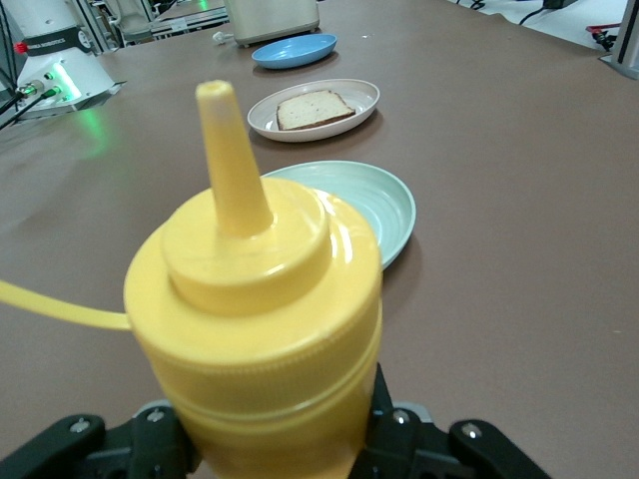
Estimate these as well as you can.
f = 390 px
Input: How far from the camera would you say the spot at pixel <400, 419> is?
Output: 0.112 meters.
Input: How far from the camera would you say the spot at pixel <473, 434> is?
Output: 0.103 meters.
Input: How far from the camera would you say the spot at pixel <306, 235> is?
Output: 0.085 meters.
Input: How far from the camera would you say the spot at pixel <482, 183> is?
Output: 0.383 meters.
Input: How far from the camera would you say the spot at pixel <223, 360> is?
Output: 0.075 meters.
